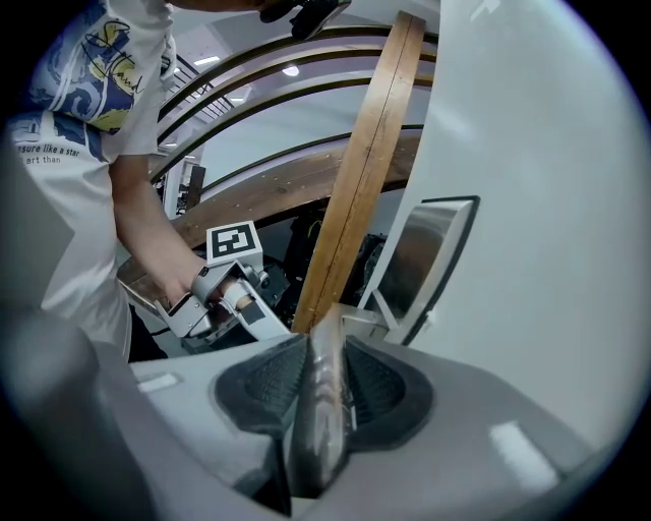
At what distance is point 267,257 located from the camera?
0.943 m

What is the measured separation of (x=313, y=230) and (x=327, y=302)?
1.878 feet

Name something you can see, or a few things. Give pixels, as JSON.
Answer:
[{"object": "shiny lever door handle", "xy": [320, 407]}]

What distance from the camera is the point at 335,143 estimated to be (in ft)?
5.256

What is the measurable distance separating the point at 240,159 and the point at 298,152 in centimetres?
75.7

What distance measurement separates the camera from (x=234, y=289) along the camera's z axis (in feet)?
0.506

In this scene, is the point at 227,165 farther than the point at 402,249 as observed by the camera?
Yes

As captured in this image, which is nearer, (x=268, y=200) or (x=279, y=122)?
(x=268, y=200)

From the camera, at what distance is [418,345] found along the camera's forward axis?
8.7 cm

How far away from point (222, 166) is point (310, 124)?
49.67 inches

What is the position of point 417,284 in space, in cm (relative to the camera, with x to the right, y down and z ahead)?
(6.3, 1.7, 9.8)

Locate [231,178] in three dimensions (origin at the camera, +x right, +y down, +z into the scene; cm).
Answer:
(-122.9, -105.1, 165.5)

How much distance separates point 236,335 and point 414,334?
19.4cm

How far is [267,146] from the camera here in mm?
1574

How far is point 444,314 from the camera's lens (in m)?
0.074

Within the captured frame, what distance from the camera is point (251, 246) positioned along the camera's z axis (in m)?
0.173

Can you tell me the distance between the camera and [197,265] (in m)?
0.155

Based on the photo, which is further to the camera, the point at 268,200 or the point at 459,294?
the point at 268,200
